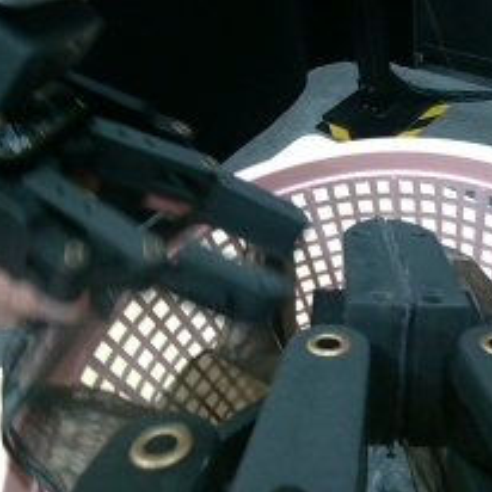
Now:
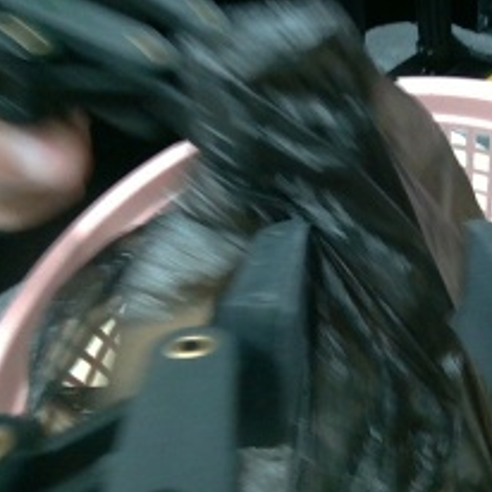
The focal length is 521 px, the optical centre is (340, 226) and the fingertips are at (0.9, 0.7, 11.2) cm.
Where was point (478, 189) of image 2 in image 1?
[448, 234]
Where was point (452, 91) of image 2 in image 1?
[420, 149]
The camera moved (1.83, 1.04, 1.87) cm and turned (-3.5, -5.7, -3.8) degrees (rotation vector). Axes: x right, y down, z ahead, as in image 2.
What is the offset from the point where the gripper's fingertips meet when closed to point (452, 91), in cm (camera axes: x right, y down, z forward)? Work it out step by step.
In image 1: (420, 149)
Lens distortion: small
With the camera's turn undone = (420, 149) rotated by (3.5, 5.7, 3.8) degrees = (481, 122)
Disparity in y = 122 - 91 = 31 px
Pixels from centre = 122 - 226 = -104 px
Depth = (focal length * move down - pixels from centre * move ahead) / disparity = (521 * 1.04 - (-104) * 1.87) / 31 = (541.84 - (-194.48)) / 31 = 736.32 / 31 = 23.8 cm
Right of the camera = (x - centre x) * depth / focal length = (452 - 340) * 23.8 / 521 = 5.1 cm
Down from the camera = (y - centre y) * depth / focal length = (91 - 226) * 23.8 / 521 = -6.2 cm
Offset = (right, down, depth) - fingertips = (5.1, -6.2, 23.8) - (0.9, 0.7, 11.2) = (4.2, -6.9, 12.6) cm
Would the fingertips close on that exact spot? no
